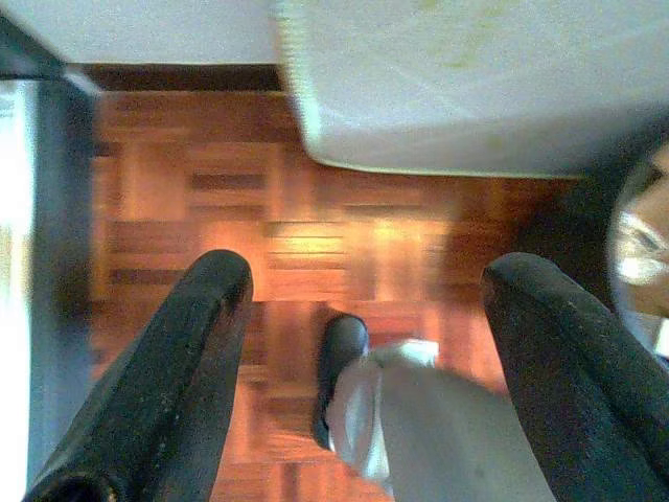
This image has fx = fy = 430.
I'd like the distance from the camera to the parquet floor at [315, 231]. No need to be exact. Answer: 657 millimetres
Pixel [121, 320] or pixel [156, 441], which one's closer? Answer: pixel [156, 441]
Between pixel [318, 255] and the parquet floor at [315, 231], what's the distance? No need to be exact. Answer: 37 millimetres
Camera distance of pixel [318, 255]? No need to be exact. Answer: 657 millimetres
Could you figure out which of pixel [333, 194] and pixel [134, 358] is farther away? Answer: pixel [333, 194]
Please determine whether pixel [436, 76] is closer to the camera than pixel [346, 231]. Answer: yes
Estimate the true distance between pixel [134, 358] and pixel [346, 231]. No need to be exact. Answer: 598 millimetres
